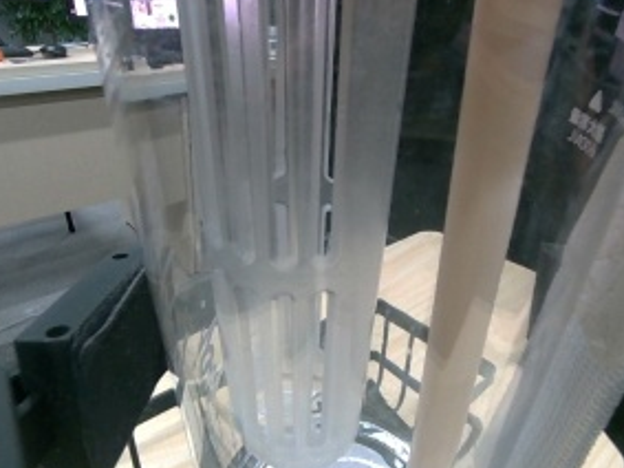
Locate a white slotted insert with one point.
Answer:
(289, 239)

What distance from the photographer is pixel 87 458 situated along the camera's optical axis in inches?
2.72

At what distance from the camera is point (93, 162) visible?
1.436 m

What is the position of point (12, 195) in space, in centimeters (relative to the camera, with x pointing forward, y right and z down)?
(133.4, -83.8, -10.8)

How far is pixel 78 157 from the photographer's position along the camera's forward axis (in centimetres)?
140.1

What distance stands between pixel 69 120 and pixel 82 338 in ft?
4.847

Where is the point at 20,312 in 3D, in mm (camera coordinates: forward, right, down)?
(1483, -902, 243)

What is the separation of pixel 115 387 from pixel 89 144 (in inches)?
59.00

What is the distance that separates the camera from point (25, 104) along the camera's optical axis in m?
1.267

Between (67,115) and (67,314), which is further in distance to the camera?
(67,115)

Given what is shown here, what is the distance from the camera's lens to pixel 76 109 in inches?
53.05

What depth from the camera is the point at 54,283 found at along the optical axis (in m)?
1.624

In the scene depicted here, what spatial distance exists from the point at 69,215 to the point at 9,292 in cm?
51.3

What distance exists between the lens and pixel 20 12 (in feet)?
8.311

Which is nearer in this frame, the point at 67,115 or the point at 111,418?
the point at 111,418

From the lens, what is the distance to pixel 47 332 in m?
0.066

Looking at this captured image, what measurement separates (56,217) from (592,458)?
219.2cm
